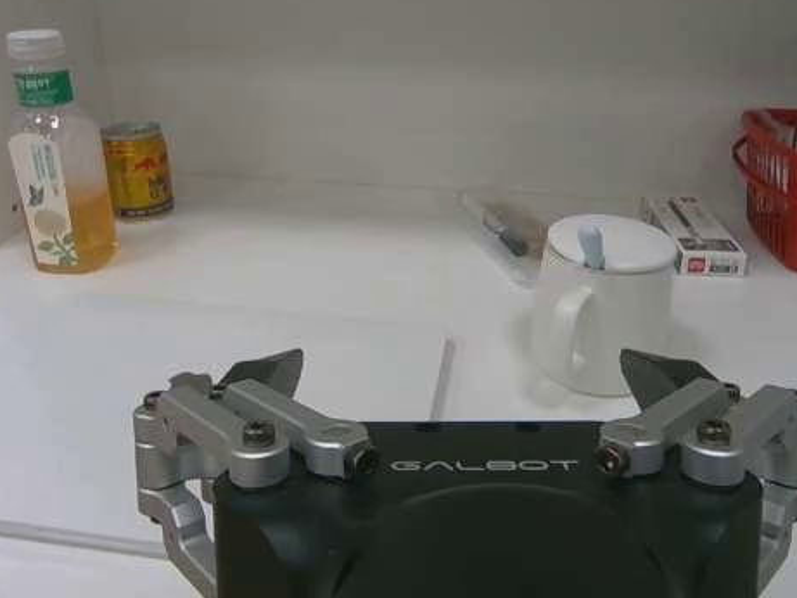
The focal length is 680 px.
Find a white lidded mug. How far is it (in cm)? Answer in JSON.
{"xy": [602, 301], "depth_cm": 42.4}
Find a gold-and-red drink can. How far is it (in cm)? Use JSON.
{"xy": [135, 170], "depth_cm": 67.6}
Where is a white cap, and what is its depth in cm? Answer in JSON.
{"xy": [37, 45], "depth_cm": 53.4}
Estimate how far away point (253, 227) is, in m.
0.691
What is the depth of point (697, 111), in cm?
73.7
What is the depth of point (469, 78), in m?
0.751
